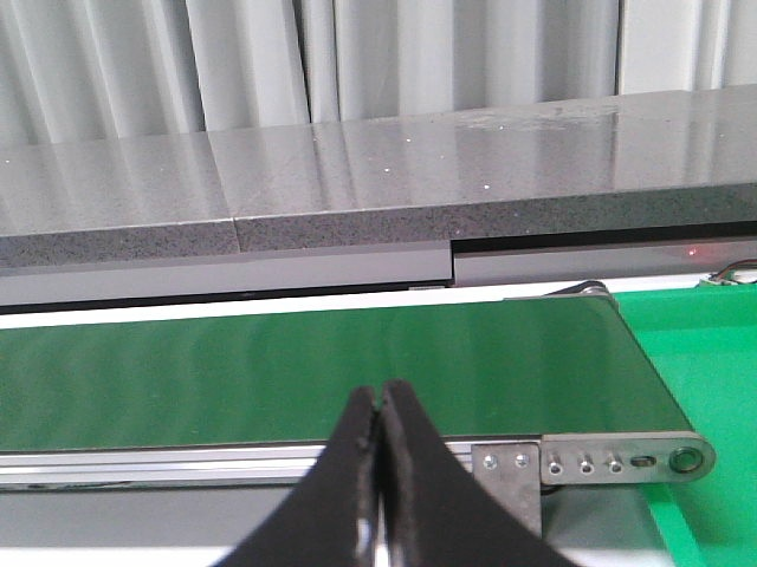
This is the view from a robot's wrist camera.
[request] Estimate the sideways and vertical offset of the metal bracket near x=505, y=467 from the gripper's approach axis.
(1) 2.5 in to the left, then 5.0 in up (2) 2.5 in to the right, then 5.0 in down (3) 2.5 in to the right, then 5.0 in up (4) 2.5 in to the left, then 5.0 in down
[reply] 2
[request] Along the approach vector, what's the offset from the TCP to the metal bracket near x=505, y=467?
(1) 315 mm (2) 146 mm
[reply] 2
